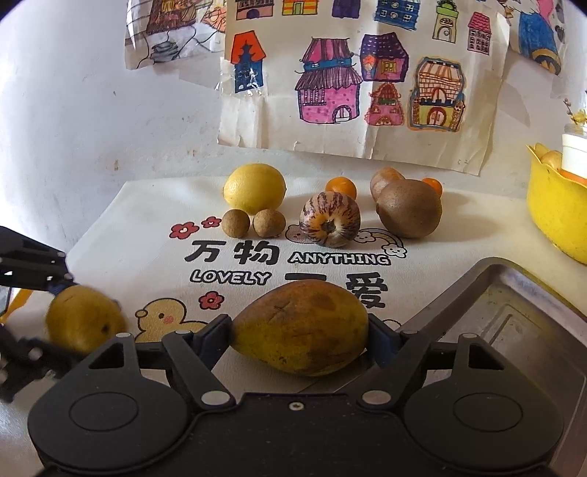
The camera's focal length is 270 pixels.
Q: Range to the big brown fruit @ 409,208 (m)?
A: About 0.230 meters
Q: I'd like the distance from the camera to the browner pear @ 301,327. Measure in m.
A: About 0.121 meters
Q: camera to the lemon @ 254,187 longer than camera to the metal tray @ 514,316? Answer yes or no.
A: Yes
